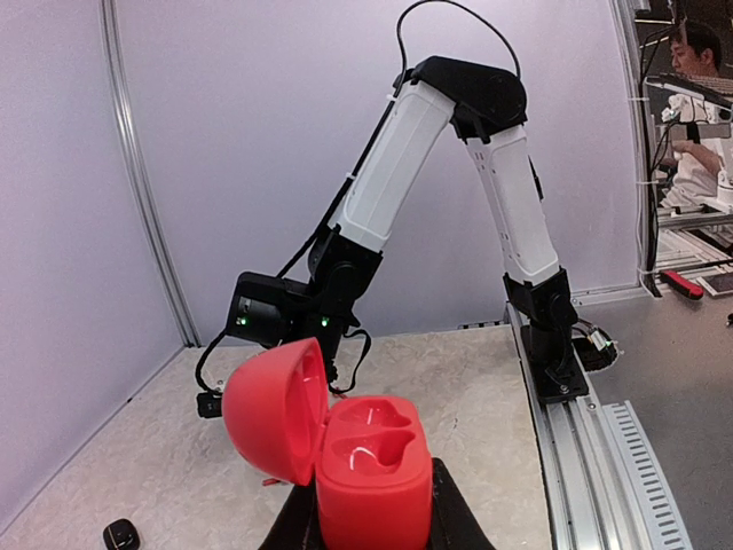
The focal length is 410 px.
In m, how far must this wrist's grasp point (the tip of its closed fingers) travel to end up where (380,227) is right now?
0.32

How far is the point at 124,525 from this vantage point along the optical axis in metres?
0.35

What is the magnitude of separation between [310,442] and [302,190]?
720 millimetres

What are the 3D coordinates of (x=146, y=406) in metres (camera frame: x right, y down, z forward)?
(-0.411, 0.241, 0.648)

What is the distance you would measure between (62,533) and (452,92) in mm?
717

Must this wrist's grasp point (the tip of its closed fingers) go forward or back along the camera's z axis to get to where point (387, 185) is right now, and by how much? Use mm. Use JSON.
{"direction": "forward", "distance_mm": 289}

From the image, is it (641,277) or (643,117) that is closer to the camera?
(643,117)

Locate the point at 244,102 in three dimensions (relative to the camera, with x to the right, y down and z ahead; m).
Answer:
(-0.240, -0.337, 0.715)

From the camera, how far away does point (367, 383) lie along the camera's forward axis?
24.10 inches

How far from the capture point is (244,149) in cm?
74.9

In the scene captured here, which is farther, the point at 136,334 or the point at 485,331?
the point at 136,334

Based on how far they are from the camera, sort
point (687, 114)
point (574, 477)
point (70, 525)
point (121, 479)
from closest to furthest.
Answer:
point (574, 477) < point (70, 525) < point (121, 479) < point (687, 114)

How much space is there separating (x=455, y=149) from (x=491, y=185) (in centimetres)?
27.4

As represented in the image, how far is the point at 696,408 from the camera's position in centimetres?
36.2

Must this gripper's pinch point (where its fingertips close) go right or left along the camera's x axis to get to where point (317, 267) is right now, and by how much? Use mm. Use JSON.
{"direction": "left", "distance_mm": 51}

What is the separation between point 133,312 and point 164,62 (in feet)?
1.78

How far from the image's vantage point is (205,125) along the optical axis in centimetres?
74.5

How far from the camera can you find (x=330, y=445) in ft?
0.24

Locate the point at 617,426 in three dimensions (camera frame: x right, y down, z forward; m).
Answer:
(0.293, 0.176, 0.389)

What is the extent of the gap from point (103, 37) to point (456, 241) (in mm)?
908

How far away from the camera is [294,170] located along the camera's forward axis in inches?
29.40

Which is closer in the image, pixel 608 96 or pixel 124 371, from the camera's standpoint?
pixel 608 96

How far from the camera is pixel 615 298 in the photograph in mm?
664

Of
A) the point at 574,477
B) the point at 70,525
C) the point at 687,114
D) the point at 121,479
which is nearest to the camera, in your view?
the point at 574,477

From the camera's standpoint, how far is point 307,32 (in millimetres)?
646

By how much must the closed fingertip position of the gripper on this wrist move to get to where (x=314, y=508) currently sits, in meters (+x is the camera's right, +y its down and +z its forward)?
(-0.012, -0.003, -0.021)

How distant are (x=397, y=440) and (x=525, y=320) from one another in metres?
0.67
